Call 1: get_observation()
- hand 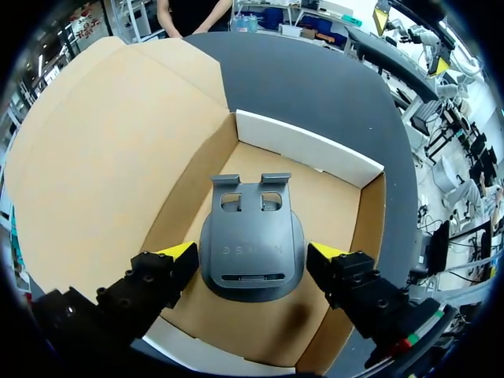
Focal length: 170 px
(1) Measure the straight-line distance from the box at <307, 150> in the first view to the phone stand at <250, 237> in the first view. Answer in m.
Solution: 0.085
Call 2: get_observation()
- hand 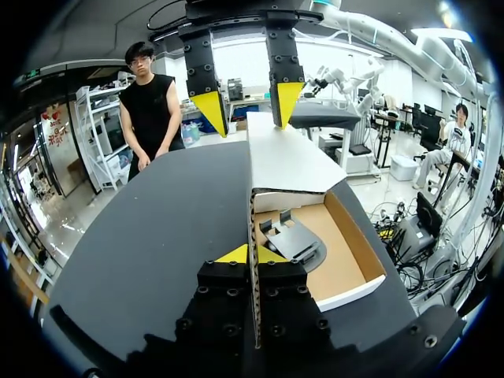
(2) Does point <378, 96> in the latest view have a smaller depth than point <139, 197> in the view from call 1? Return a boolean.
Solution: false
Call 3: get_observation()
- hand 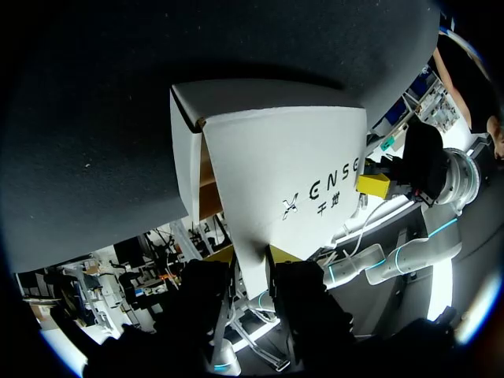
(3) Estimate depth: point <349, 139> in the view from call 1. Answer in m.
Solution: 0.169
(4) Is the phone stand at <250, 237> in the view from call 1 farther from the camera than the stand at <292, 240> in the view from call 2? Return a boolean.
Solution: false
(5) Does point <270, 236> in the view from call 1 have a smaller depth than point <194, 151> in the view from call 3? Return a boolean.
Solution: false
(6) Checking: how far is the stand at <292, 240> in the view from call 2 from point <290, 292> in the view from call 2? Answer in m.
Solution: 0.131
